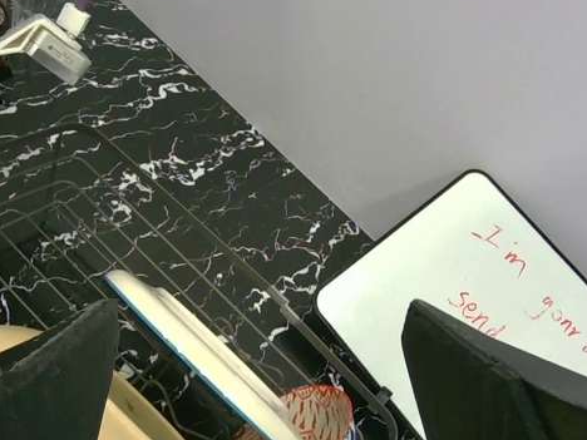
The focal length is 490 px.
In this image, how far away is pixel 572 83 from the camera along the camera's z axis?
57.5cm

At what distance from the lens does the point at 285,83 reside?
0.758m

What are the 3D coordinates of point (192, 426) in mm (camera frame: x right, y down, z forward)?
(-93, 191, 438)

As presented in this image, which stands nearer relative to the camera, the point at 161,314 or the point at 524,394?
the point at 524,394

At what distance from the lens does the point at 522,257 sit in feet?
2.047

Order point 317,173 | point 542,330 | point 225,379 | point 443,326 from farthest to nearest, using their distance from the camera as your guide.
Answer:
point 317,173 > point 542,330 > point 225,379 > point 443,326

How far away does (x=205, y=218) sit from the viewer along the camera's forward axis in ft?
2.033

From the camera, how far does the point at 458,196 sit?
641 millimetres

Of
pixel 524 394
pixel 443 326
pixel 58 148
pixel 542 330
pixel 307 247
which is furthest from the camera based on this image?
pixel 307 247

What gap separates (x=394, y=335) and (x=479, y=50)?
354mm

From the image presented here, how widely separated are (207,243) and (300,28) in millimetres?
343

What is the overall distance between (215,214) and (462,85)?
0.351 m

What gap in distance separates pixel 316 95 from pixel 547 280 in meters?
0.399

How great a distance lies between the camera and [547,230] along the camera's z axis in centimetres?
65.0

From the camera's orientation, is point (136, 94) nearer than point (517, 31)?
No

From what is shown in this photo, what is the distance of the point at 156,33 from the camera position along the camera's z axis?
2.779 ft

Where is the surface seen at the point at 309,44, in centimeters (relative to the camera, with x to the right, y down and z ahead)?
(2.1, -25.0, 71.6)

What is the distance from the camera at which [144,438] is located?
0.823 feet

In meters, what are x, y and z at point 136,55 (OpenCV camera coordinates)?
(-0.249, -0.259, 0.772)

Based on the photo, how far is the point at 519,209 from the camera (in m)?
0.646

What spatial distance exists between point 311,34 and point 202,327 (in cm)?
52.5

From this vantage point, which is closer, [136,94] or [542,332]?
[542,332]

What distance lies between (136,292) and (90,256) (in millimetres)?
229
